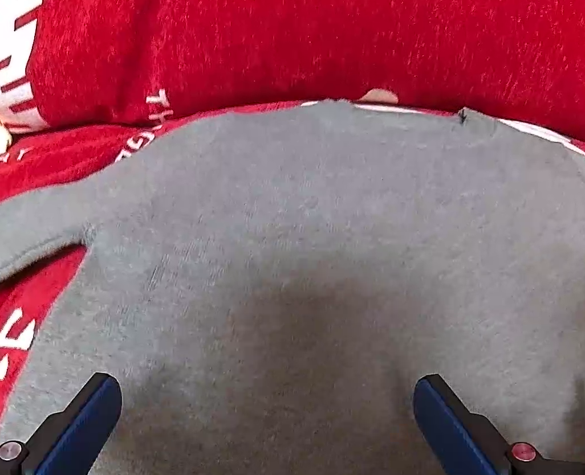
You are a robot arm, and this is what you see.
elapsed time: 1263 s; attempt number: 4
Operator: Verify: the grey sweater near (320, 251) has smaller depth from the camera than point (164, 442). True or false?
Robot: False
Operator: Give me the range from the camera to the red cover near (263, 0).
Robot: The red cover near (263, 0) sits about 276 mm away.
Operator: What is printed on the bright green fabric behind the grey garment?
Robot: The fabric behind the grey garment is red, not green, and it has some white markings on it.
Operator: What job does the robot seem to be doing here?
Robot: Possibly handling or folding a garment
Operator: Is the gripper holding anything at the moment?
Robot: No, nothing visible
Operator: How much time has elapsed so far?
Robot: The elapsed time is 1263 seconds.
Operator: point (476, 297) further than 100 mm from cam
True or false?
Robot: True
